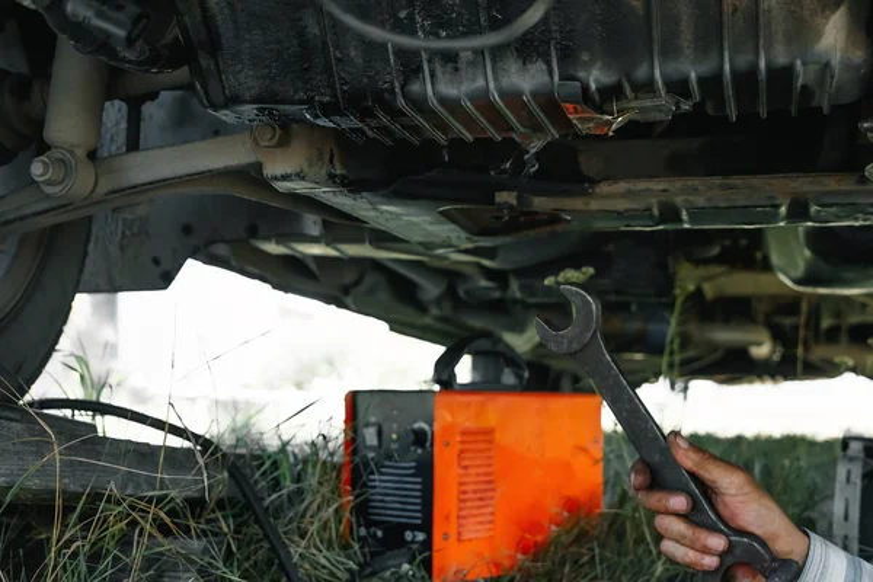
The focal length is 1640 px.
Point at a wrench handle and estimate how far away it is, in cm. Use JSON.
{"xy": [671, 469], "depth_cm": 143.6}
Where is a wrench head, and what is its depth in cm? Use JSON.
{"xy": [576, 328], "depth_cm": 142.8}
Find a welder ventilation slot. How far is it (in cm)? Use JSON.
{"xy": [476, 483], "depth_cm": 173.4}
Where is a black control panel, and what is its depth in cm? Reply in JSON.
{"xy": [393, 473], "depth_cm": 174.4}
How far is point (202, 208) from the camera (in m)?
2.039
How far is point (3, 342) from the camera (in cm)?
172.8
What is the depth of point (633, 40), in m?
1.254
